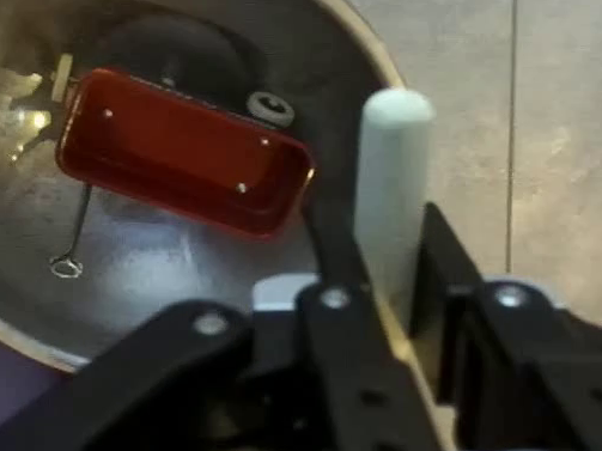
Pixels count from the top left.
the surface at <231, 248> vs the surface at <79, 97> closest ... The surface at <79, 97>.
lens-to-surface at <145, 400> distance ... 0.104 metres.
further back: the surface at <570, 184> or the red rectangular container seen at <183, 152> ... The surface at <570, 184>.
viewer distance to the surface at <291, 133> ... 0.370 metres.
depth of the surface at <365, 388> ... 0.102 metres.
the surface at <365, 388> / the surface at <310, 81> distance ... 0.273 metres.
